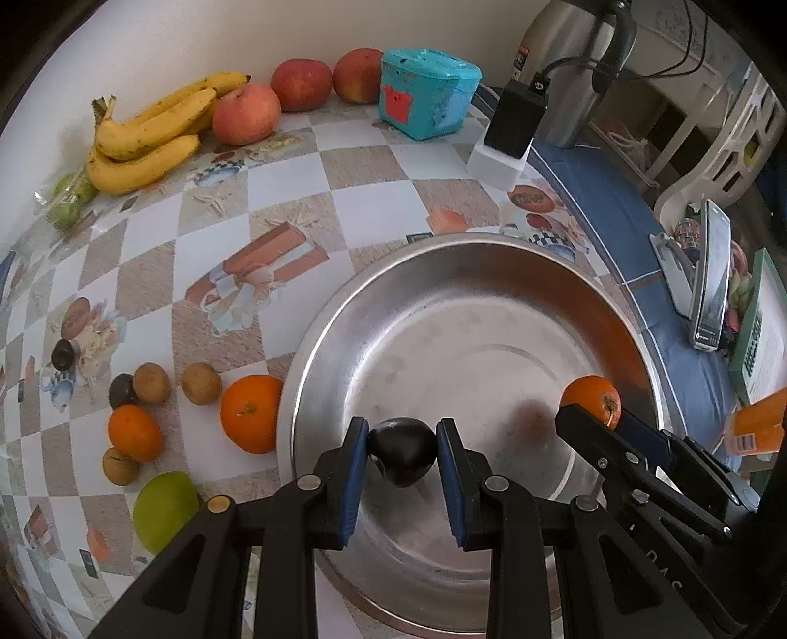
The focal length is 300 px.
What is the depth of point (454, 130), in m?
0.263
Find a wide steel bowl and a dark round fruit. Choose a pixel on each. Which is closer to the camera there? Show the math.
Wide steel bowl: pixel (492, 255), depth ~ 17.7 cm
Dark round fruit: pixel (402, 456), depth ~ 11.1 cm
Depths: 11.1 < 17.7
Closer: dark round fruit
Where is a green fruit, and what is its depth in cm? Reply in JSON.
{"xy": [165, 509], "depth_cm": 10.2}
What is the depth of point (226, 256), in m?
0.185
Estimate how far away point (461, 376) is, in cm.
17.6
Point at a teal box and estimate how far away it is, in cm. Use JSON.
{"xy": [425, 101], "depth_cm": 20.8}
